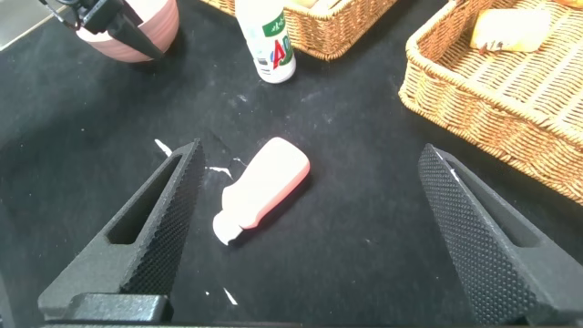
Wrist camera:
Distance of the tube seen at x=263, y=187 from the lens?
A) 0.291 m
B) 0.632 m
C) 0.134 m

A

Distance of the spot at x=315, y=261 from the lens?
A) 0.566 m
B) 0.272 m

B

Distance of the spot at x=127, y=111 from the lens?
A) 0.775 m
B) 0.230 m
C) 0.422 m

C

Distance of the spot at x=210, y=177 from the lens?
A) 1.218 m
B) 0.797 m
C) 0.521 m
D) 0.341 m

D

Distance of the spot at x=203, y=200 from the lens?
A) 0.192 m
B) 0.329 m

B

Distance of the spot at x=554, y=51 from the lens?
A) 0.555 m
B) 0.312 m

B

